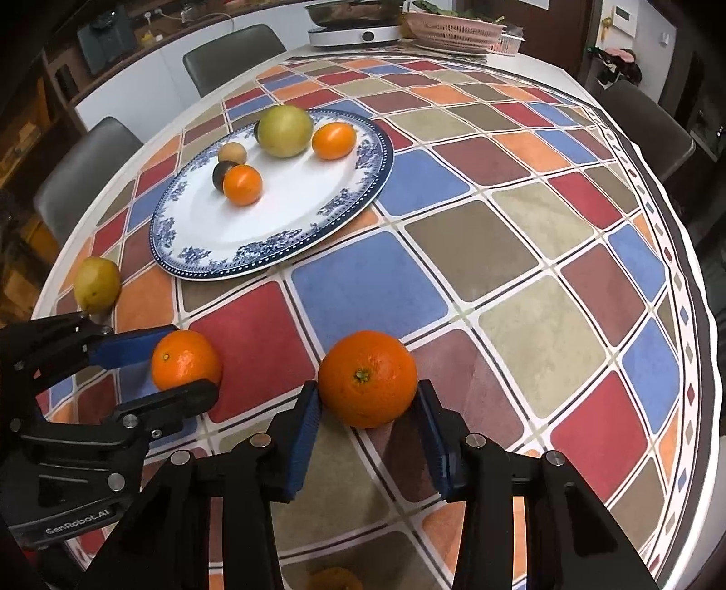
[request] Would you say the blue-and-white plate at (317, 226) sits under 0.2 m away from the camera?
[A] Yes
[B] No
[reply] A
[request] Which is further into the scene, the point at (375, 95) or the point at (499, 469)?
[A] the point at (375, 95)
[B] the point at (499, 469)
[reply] A
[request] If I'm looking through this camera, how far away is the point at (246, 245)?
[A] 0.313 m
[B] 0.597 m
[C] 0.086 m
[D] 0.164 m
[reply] D
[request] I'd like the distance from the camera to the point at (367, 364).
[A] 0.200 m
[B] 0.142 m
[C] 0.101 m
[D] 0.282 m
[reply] C
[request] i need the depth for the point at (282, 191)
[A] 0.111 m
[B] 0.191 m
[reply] B
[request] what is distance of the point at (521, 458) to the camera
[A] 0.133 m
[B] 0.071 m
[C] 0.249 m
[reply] B
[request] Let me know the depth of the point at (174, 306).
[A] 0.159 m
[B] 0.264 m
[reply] A
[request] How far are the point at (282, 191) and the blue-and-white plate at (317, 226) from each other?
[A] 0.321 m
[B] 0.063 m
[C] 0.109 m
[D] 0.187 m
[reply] B
